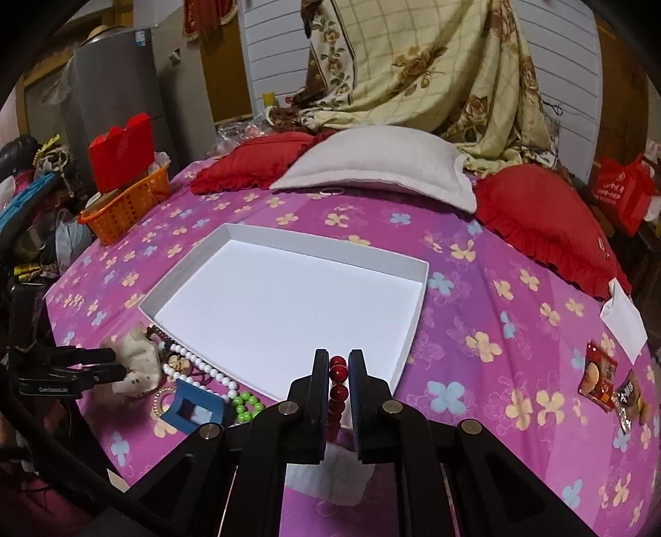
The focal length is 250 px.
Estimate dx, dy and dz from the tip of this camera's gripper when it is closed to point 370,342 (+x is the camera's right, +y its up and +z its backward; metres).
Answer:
(0.038, -0.014, -0.129)

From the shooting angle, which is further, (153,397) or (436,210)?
(436,210)

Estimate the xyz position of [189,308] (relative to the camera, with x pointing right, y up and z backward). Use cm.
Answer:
(-20.0, -2.1, -31.3)

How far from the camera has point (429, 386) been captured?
0.713ft

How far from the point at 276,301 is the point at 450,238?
283 mm

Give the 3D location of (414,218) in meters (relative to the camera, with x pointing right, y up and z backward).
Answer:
(0.143, 0.131, -0.419)

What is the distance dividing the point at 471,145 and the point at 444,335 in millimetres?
882

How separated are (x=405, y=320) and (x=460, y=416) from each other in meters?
0.121

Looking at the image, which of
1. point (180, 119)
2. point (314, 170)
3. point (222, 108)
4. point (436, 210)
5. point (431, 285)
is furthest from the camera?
point (180, 119)

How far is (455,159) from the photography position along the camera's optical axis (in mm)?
501

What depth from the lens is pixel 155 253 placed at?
0.431m

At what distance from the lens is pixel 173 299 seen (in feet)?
1.077

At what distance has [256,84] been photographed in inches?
38.66

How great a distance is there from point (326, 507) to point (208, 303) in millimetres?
280

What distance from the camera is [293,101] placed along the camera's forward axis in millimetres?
900

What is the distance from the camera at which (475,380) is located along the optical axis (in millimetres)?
207

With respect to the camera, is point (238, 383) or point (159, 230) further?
point (159, 230)

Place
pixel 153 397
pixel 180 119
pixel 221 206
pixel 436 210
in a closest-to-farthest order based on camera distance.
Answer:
pixel 153 397 < pixel 436 210 < pixel 221 206 < pixel 180 119

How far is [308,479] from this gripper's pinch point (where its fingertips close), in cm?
9.6

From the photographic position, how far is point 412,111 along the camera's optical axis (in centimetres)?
66.8

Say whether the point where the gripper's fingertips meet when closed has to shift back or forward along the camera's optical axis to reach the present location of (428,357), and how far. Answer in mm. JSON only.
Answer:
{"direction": "forward", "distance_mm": 110}

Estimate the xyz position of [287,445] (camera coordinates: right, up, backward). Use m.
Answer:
(-0.014, -0.045, -0.066)

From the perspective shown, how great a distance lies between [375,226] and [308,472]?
366 mm

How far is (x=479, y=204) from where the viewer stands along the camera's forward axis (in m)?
0.409

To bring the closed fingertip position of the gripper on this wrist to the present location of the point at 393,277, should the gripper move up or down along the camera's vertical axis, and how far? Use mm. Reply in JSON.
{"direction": "up", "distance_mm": 56}

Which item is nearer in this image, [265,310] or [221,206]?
[265,310]

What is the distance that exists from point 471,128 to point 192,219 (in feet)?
3.188
